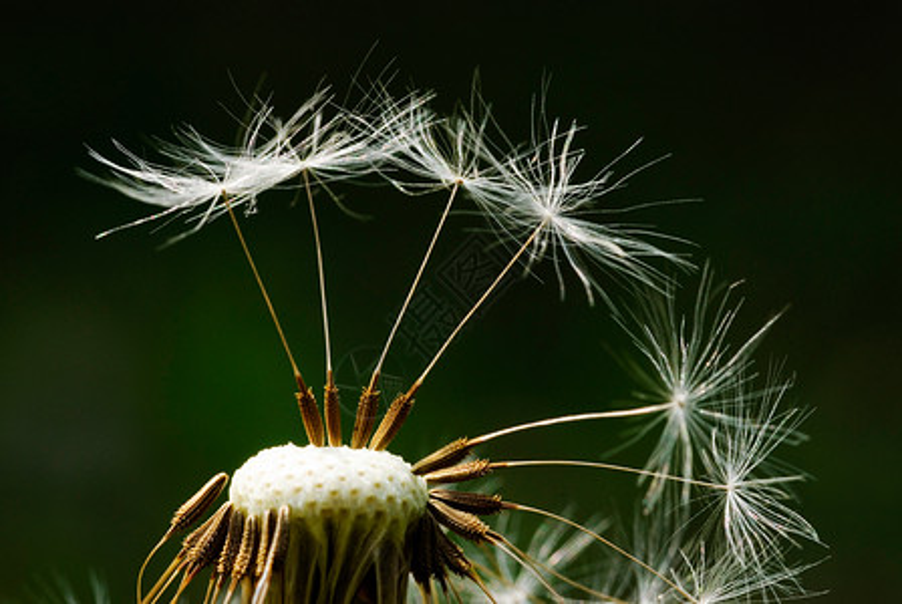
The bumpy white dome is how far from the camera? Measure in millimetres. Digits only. 94
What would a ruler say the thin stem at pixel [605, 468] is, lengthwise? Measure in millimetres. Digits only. 11
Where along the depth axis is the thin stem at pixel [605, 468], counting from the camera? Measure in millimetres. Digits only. 102
